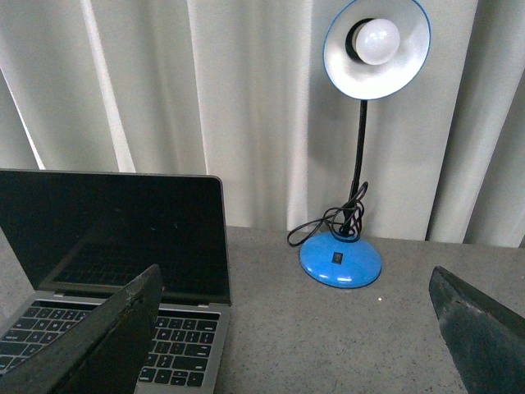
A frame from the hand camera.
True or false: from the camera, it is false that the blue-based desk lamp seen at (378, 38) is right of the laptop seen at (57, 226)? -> false
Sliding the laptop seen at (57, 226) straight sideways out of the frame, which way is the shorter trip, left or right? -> left
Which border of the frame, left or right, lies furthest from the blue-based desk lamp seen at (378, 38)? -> left
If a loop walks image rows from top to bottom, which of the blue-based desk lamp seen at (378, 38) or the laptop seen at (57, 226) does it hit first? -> the blue-based desk lamp
